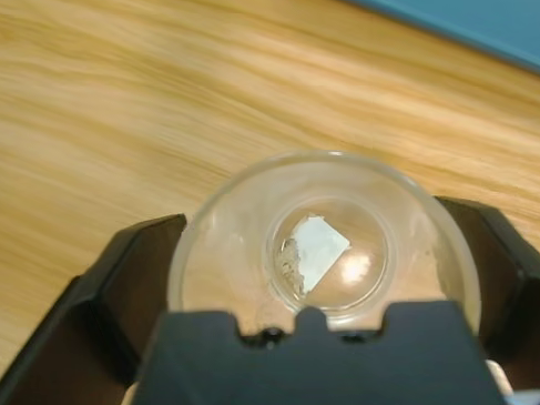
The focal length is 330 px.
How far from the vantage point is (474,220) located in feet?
0.30

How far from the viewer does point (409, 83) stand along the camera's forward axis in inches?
5.85

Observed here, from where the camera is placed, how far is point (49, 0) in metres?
0.19

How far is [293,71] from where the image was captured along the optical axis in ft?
0.53

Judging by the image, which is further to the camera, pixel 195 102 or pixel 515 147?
pixel 195 102

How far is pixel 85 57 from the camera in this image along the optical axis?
188 mm

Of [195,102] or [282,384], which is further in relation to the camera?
[195,102]

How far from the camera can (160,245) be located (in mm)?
103

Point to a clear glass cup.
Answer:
(324,239)

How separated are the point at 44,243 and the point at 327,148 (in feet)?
0.54

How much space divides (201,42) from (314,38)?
5.5 centimetres

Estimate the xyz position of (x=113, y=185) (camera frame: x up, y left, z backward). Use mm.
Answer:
(8, 81, -186)

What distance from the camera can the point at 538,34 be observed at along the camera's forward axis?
0.13 metres

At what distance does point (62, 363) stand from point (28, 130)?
0.564 feet

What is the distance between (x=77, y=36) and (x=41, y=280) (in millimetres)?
133

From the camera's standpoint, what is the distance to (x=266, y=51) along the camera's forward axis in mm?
164

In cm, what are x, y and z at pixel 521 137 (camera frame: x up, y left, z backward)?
(2.9, -11.1, -13.7)

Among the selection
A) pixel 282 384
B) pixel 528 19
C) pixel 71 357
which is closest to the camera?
pixel 282 384
